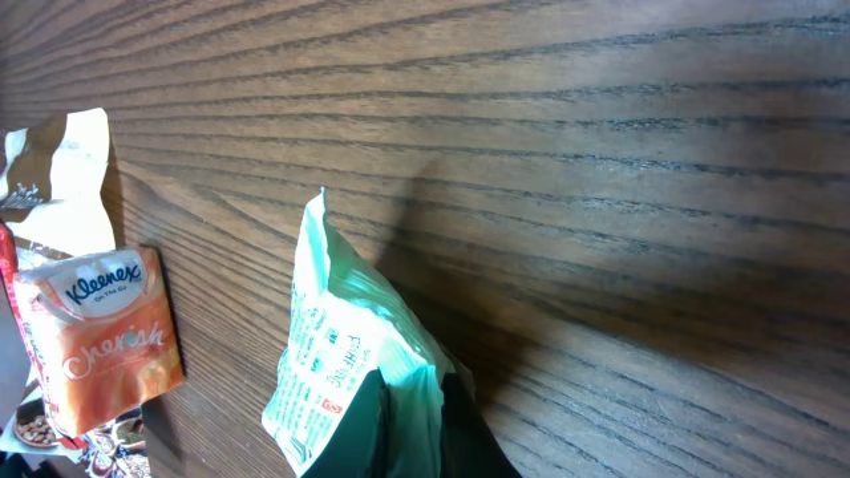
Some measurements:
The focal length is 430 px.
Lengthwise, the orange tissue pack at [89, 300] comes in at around 0.077 meters.
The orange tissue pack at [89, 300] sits 0.188 meters from the camera.
